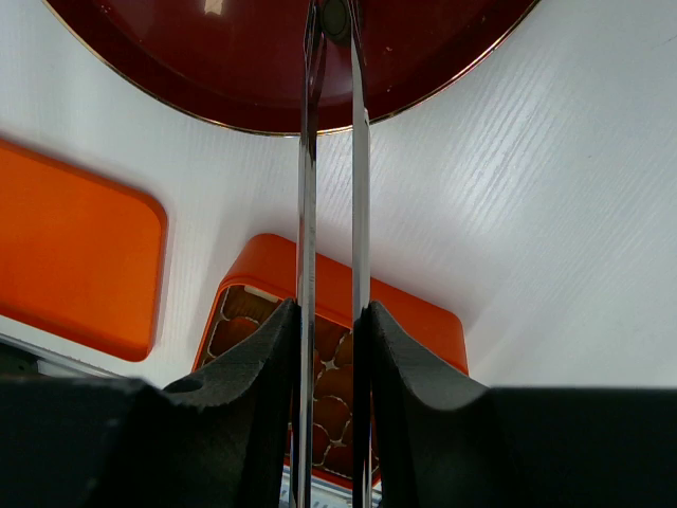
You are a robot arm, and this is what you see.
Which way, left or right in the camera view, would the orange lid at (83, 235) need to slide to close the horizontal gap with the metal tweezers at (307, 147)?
Right.
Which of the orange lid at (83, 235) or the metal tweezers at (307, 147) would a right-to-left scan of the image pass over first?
The metal tweezers.
